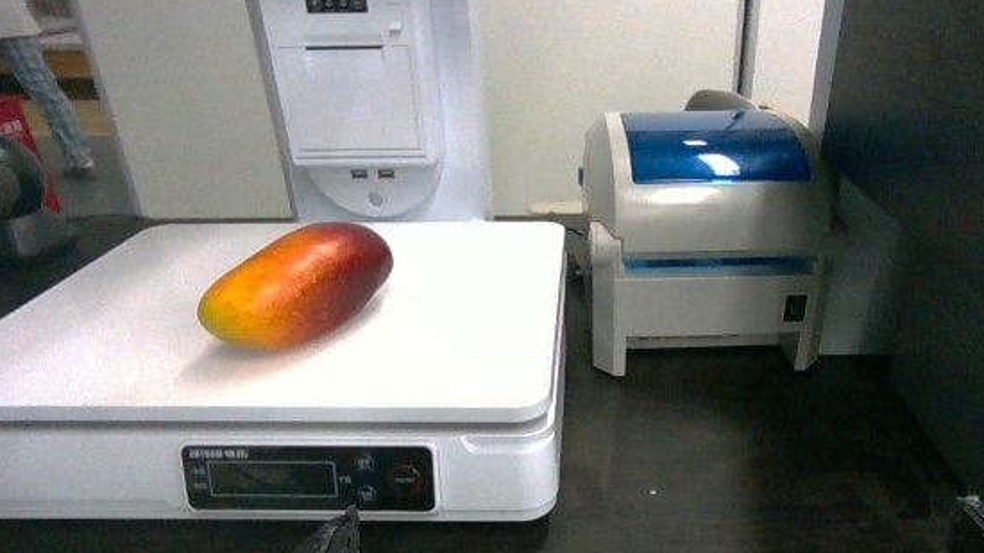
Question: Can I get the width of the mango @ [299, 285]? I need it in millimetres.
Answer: 59 millimetres, roughly.

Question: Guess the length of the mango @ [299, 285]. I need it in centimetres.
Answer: That's around 11.1 centimetres.

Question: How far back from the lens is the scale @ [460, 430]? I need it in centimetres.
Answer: It's roughly 37.2 centimetres from the lens.

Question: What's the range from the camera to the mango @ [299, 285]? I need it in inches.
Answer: About 15.4 inches from the camera.

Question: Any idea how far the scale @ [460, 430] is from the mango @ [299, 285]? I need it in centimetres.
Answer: About 12.1 centimetres.

